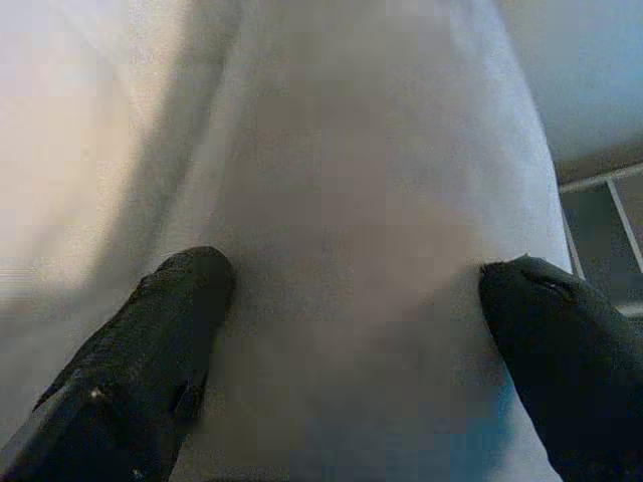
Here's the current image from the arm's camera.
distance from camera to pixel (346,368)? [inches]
3.6 inches
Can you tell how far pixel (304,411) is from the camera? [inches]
3.4 inches
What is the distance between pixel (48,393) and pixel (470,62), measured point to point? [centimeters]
14.5 centimeters
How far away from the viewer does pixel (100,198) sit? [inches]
6.0 inches
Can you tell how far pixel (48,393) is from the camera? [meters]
0.062 meters
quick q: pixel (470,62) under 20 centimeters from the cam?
yes
